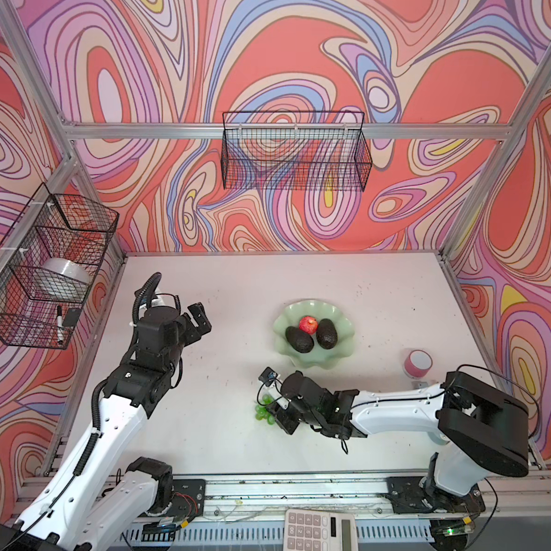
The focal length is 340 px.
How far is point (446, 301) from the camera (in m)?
1.12
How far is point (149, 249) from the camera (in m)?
1.26
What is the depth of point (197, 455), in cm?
80.5
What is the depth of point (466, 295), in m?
1.18
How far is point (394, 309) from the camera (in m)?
1.09
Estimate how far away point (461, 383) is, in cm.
48.8
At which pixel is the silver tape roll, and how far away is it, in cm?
(76, 274), 74.8 cm
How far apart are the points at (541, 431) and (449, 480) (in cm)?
43.4
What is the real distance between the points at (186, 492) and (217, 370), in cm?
29.9
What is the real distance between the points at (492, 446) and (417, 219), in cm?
89.9
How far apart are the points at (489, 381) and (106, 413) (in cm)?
94.9
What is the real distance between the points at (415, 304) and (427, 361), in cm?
24.7
